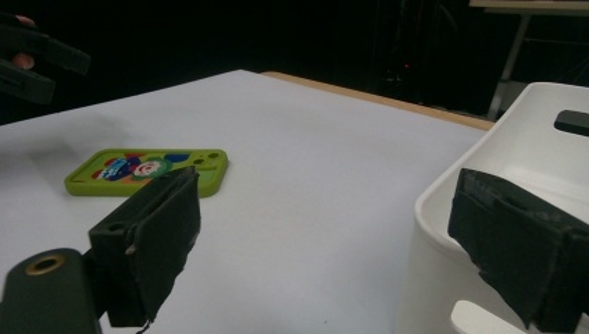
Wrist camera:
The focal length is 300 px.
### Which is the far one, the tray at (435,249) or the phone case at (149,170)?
The more distant is the phone case.

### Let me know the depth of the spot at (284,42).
The spot at (284,42) sits about 163.8 centimeters away.

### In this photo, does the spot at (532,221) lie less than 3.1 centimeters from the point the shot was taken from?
No

